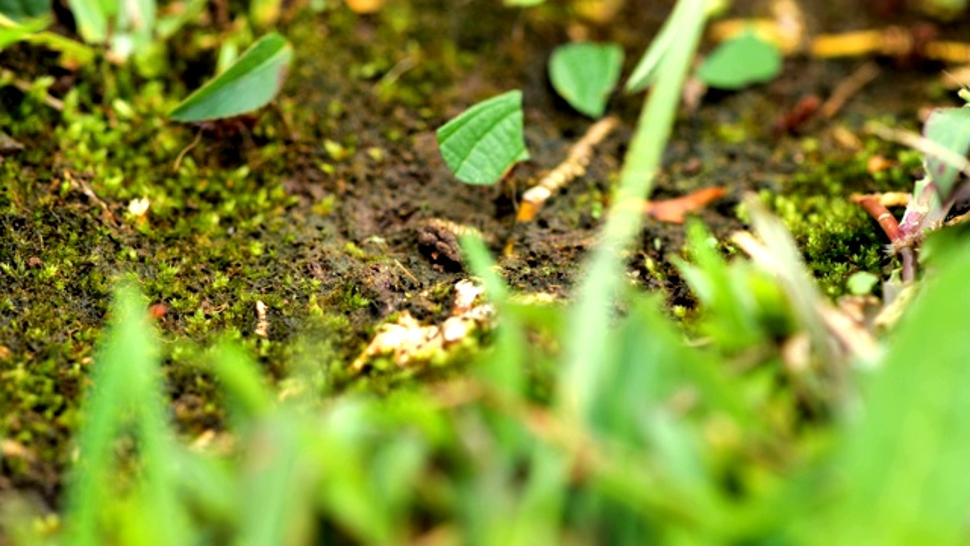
| the leaf fragment located at (240, 84) actual length | 1.6 centimeters |
| the leaf fragment located at (240, 84)–the small stick located at (566, 169) distance | 4.3 centimeters |
| depth to the leaf fragment located at (240, 84) | 18.3 centimeters |
| the small stick located at (566, 169)_width | 0.3 centimeters |
